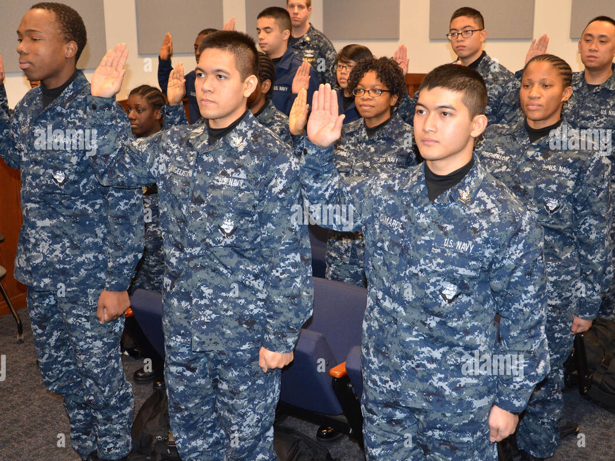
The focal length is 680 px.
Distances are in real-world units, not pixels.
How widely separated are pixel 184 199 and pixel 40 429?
6.14ft

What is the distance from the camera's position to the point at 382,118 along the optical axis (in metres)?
3.62

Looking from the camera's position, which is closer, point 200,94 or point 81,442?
point 200,94

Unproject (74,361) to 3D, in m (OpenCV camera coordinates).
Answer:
(-1.02, 0.58, 3.00)

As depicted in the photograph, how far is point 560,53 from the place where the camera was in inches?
272

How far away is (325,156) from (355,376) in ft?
2.93

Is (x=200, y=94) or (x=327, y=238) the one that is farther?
(x=327, y=238)

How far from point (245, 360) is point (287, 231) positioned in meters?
0.48

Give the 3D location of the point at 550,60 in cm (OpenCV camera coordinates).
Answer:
(105, -74, 293)

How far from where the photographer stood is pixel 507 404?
1981 millimetres

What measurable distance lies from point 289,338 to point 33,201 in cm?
131

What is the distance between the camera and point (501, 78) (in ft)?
15.1

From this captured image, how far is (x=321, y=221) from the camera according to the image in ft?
7.06

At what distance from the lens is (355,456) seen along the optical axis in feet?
10.5

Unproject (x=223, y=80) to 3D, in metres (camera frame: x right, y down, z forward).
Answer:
(-0.28, -0.50, 2.30)

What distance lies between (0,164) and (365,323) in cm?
380

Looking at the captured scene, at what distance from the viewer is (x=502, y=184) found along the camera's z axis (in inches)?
80.2

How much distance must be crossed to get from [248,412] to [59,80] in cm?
157

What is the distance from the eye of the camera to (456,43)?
4703 millimetres

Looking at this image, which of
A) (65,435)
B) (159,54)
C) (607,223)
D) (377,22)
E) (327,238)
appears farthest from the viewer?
(377,22)

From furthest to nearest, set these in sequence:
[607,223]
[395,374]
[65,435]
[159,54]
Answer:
[159,54], [65,435], [607,223], [395,374]

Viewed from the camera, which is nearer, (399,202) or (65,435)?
(399,202)

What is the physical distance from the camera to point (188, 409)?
2.41 meters
